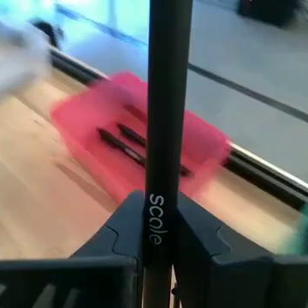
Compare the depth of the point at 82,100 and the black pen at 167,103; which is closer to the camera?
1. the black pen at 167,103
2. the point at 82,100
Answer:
1
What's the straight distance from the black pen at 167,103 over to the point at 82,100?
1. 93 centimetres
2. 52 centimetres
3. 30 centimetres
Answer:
3
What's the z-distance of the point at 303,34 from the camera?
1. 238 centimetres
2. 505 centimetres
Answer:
1
